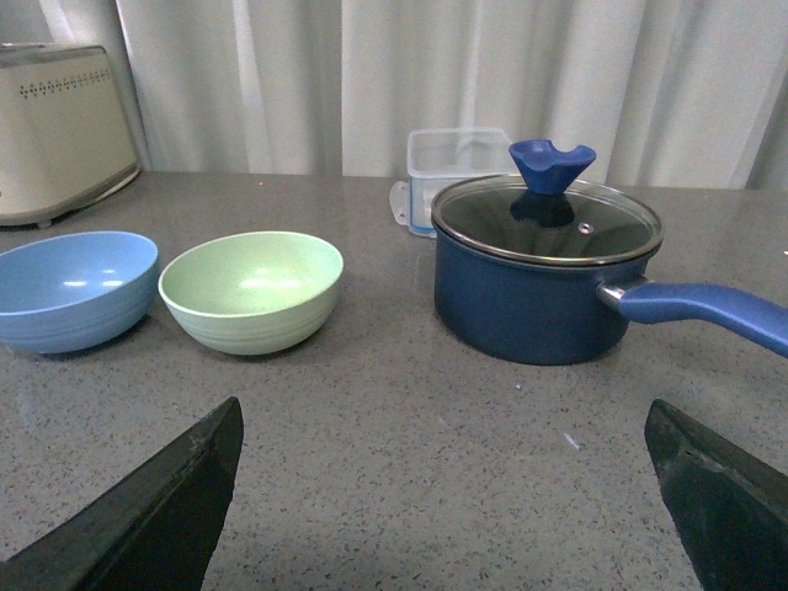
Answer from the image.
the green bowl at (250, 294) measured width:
4.8 in
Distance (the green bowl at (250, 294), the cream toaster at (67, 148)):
14.6 in
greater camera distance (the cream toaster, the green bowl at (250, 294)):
The cream toaster
